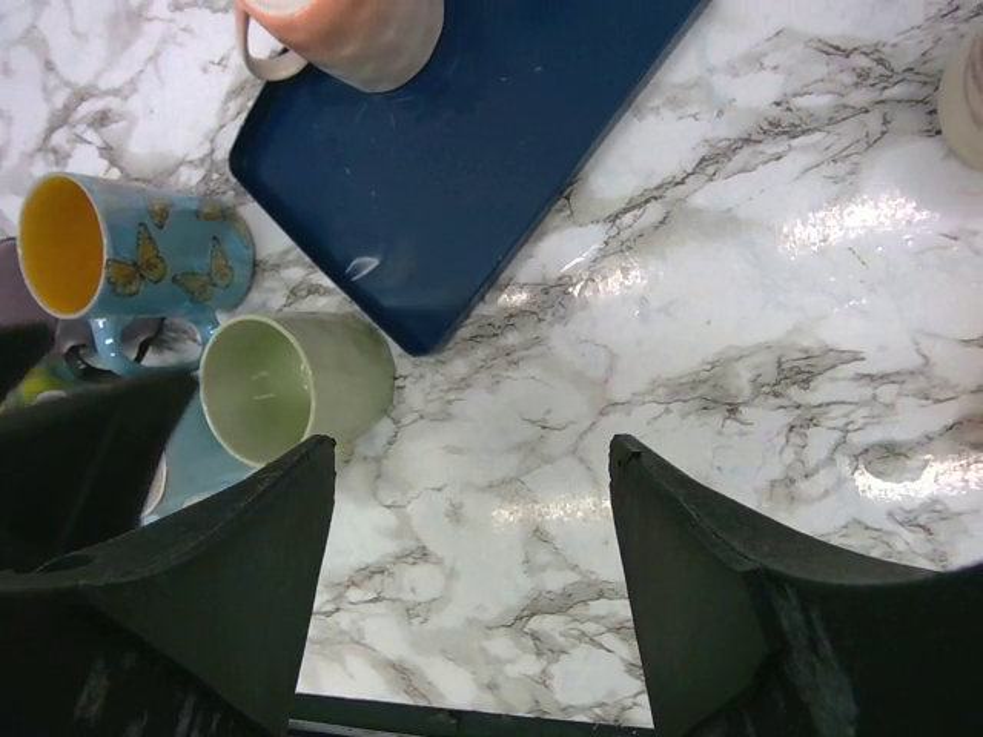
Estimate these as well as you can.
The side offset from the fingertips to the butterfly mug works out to 21.2 cm to the left.
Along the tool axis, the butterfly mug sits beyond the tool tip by 19.2 cm.
